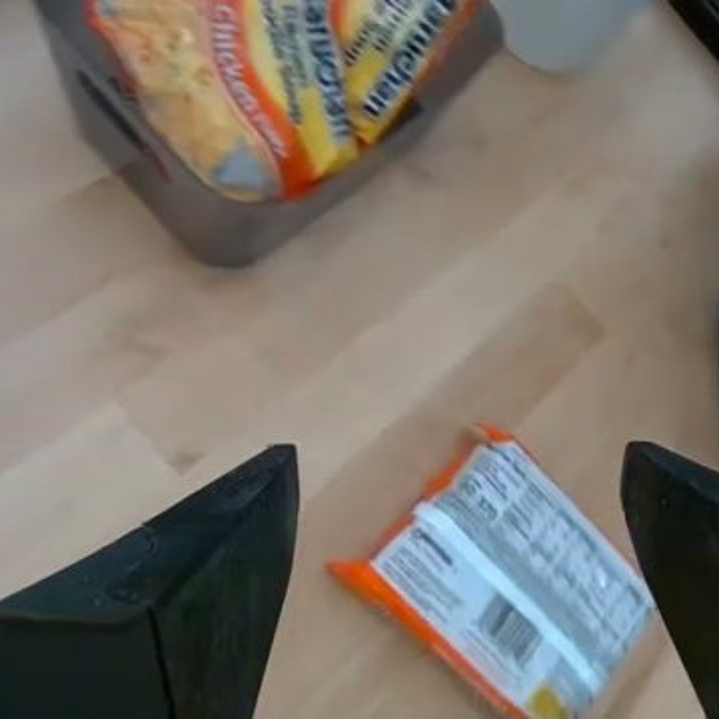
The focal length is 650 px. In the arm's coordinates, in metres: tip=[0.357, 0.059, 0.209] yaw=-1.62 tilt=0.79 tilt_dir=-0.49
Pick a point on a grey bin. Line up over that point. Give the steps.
Grey bin: at (230, 230)
Spot straight below the gripper: (247, 556)
Offset right in the picture ≈ -0.028 m
Offset up in the picture ≈ 0.135 m
Picture right, in the arm's axes = (cos(yaw), sin(yaw)) = (cos(-1.62), sin(-1.62)) = (-0.049, -0.999)
Picture up, in the arm's axes = (-sin(yaw), cos(yaw)) = (0.999, -0.049)
Move = offset right × picture right + offset up × picture up = -0.028 × (-0.049, -0.999) + 0.135 × (0.999, -0.049) = (0.136, 0.021) m
Goal = tip + move = (0.357, 0.059) + (0.136, 0.021) = (0.493, 0.080) m
Length of the move = √(0.136² + 0.021²) = 0.138 m
Lined up to begin with (within 0.02 m)? 0.138 ≥ 0.02, so no
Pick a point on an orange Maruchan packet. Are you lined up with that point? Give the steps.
Orange Maruchan packet: at (496, 572)
Spot straight below the gripper: (247, 556)
Offset right in the picture ≈ 0.109 m
Offset up in the picture ≈ -0.007 m
Picture right, in the arm's axes = (cos(yaw), sin(yaw)) = (cos(-1.62), sin(-1.62)) = (-0.049, -0.999)
Picture up, in the arm's axes = (-sin(yaw), cos(yaw)) = (0.999, -0.049)
Move = offset right × picture right + offset up × picture up = 0.109 × (-0.049, -0.999) + (-0.007) × (0.999, -0.049) = (-0.012, -0.109) m
Goal = tip + move = (0.357, 0.059) + (-0.012, -0.109) = (0.345, -0.050) m
Length of the move = √((-0.012)² + (-0.109)²) = 0.110 m
Lined up (within 0.02 m)? 0.110 ≥ 0.02, so no
